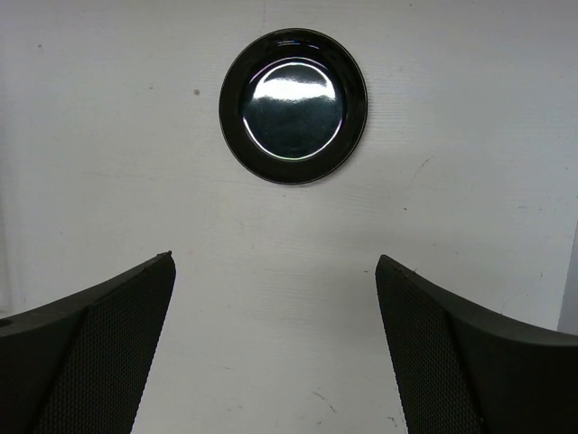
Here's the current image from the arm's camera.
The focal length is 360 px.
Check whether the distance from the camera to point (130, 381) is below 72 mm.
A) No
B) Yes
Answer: A)
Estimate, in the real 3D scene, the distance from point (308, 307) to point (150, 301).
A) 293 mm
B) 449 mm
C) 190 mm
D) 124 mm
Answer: A)
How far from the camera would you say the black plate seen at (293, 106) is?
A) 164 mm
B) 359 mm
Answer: B)
